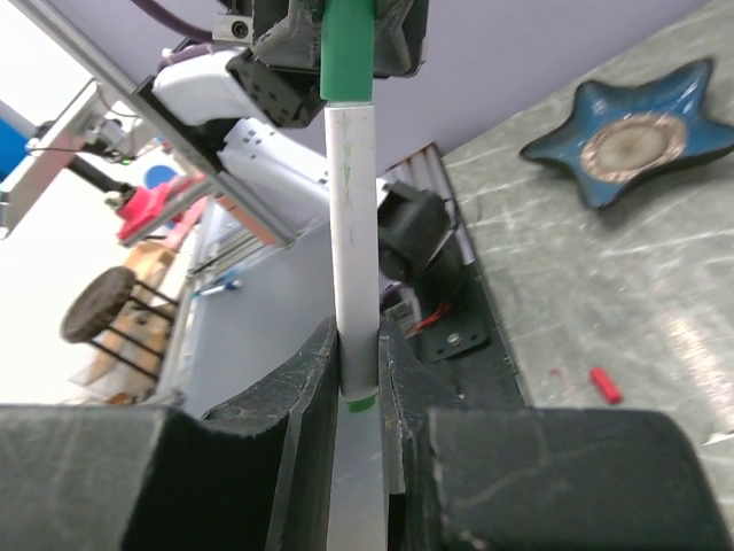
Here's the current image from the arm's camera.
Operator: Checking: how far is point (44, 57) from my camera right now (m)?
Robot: 2.43 m
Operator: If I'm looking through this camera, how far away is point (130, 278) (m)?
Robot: 1.64 m
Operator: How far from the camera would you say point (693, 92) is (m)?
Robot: 0.48 m
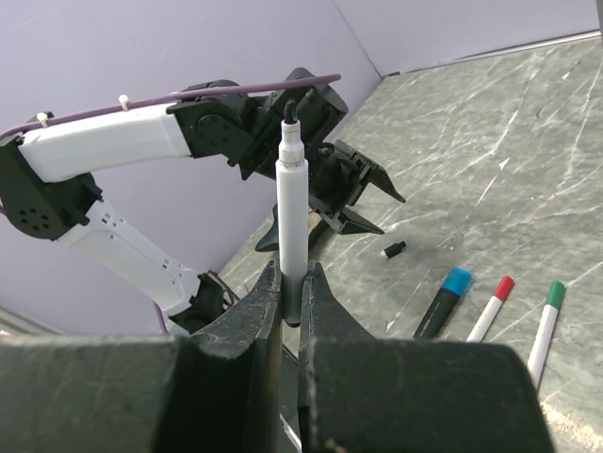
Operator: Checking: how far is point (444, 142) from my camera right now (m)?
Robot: 0.68 m
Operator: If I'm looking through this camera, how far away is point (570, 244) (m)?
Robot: 0.41 m
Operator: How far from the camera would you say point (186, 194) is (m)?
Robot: 0.85 m
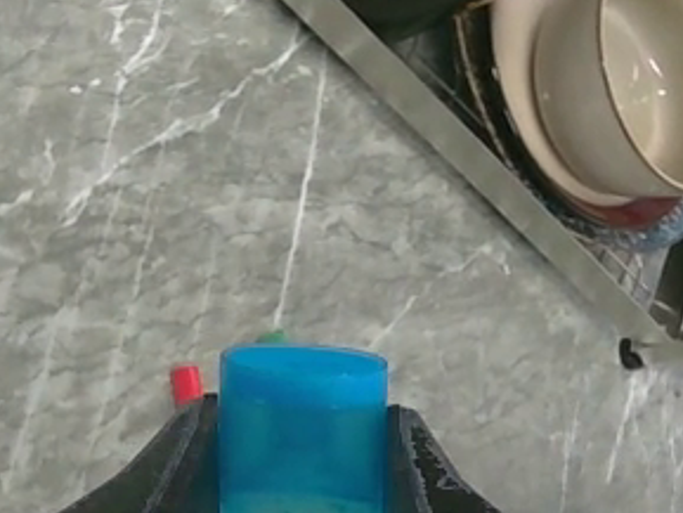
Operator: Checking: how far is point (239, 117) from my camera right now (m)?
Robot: 0.46 m
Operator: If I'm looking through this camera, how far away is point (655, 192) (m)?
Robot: 0.53 m
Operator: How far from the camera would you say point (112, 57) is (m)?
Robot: 0.42 m
